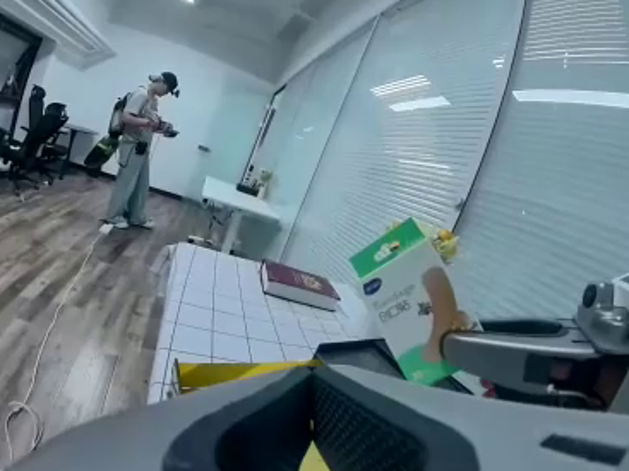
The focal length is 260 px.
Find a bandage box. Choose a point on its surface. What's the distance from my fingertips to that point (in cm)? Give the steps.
Where the fingertips would meet: pixel (323, 361), depth ~ 11.0 cm
Bandage box: pixel (403, 285), depth ~ 19.2 cm
Forward = object depth - fingertip depth = 19.2 - 11.0 = 8.2 cm
Right of the fingertips ~ 6.8 cm
Down from the fingertips ~ -2.0 cm
Distance = sqrt(forward**2 + right**2 + down**2) = sqrt(8.2**2 + 6.8**2 + (-2.0)**2) = 10.8 cm
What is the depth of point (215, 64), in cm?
362.2
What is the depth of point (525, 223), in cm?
51.4
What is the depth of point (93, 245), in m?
1.81
